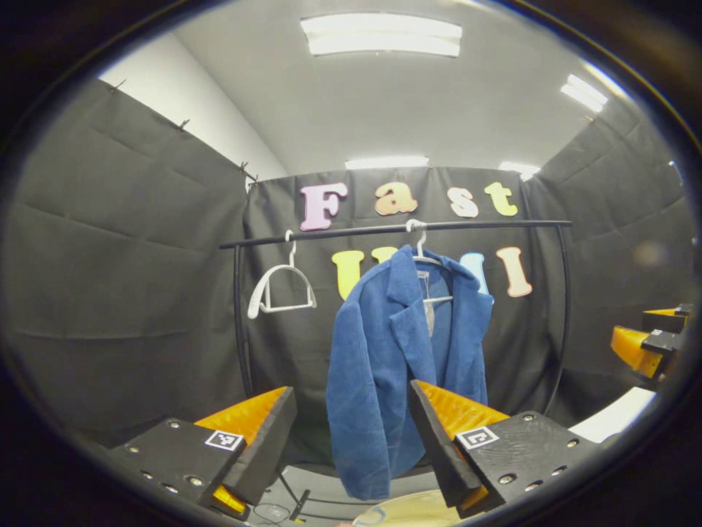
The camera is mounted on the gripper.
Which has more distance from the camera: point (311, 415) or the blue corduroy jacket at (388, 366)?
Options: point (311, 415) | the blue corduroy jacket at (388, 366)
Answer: point (311, 415)
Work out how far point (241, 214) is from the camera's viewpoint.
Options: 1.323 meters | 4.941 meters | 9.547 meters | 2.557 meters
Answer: 1.323 meters
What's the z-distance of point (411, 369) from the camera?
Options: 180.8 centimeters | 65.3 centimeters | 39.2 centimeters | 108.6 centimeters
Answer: 39.2 centimeters
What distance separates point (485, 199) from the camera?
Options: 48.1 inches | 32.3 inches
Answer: 48.1 inches
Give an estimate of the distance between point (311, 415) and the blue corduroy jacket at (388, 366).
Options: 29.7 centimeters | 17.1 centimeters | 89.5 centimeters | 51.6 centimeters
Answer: 89.5 centimeters
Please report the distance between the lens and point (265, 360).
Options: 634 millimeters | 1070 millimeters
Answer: 1070 millimeters
